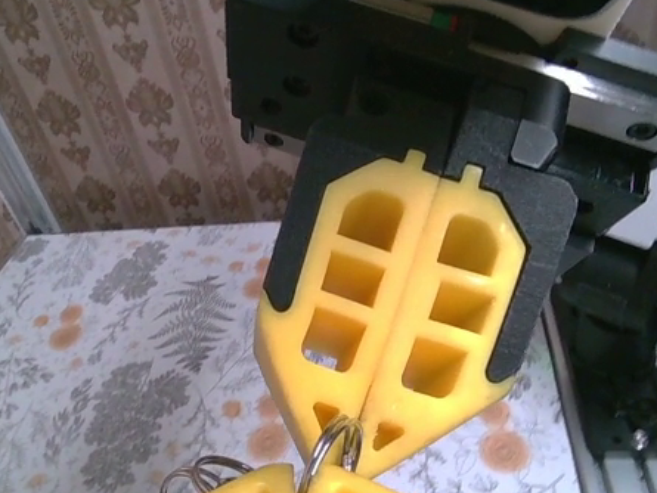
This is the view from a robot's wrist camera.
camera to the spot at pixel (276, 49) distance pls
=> Around 12.5 cm.
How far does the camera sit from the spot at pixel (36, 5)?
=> Somewhere near 70.5 cm.
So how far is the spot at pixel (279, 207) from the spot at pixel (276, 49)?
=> About 73.3 cm apart.
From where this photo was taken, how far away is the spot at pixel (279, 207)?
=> 85.6 cm, roughly.
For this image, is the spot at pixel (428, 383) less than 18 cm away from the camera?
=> yep
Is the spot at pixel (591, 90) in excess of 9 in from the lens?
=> nope
